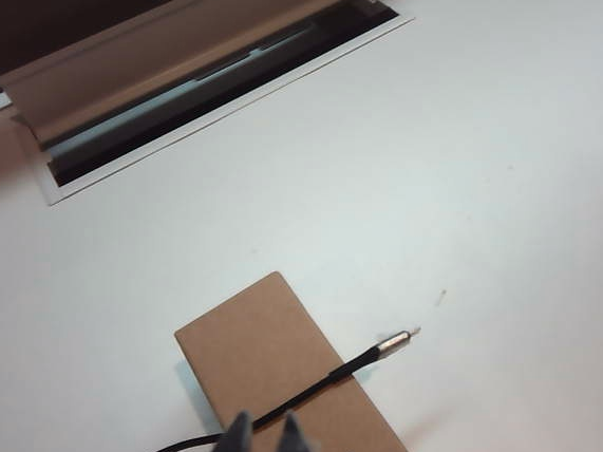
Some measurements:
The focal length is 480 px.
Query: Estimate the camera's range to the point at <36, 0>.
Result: Approx. 17.2 in.
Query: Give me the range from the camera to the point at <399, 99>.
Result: Approx. 17.6 in.
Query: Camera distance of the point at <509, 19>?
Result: Approx. 19.7 in.
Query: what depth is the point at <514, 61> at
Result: Approx. 18.2 in.
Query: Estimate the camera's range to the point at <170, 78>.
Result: Approx. 19.6 in.
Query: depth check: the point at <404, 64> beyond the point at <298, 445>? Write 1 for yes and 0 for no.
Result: 1
